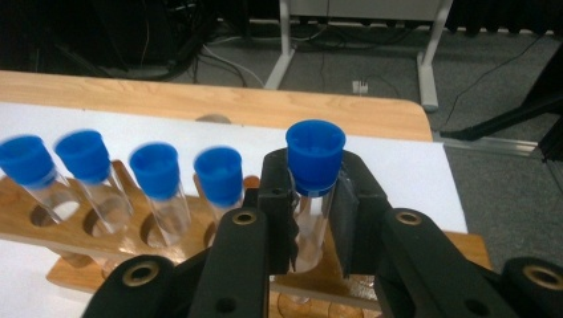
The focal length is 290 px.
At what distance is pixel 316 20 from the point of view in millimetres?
1970

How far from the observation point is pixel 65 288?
7.77 inches

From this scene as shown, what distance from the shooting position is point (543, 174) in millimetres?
1066

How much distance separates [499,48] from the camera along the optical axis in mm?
1678

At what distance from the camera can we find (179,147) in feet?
0.96

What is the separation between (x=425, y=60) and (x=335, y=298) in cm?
165.3

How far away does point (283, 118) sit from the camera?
347 mm

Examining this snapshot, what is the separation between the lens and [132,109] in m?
0.38

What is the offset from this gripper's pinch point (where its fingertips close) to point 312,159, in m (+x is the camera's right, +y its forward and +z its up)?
(-0.001, -0.045, 0.006)

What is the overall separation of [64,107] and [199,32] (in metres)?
1.60

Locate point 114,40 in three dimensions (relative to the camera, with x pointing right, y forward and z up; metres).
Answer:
(-0.803, 1.385, 0.571)

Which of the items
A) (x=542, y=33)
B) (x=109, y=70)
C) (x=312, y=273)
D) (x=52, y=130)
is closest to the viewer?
(x=312, y=273)

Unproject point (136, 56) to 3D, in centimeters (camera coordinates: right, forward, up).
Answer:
(-73.5, 145.5, 51.9)

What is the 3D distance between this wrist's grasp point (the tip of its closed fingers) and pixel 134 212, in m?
0.08

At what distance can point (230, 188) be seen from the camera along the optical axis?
0.10 meters

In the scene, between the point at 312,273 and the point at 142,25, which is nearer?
the point at 312,273

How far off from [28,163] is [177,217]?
0.06 metres

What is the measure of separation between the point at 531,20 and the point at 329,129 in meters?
2.30

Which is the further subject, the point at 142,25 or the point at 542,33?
the point at 542,33

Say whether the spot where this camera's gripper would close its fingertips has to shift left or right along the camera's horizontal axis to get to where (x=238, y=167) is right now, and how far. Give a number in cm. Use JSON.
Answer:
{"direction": "left", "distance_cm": 2.3}

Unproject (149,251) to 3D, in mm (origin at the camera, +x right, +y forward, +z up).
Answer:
(-56, 122, -40)

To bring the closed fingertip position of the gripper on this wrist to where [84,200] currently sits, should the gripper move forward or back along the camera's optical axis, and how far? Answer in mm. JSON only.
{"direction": "forward", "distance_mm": 30}

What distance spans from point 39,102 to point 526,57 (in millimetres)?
2129

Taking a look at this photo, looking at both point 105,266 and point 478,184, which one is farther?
point 478,184

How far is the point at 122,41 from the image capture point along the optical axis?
139.3 centimetres

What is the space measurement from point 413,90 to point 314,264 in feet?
5.00

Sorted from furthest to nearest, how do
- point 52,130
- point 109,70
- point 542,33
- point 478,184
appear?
1. point 542,33
2. point 109,70
3. point 478,184
4. point 52,130
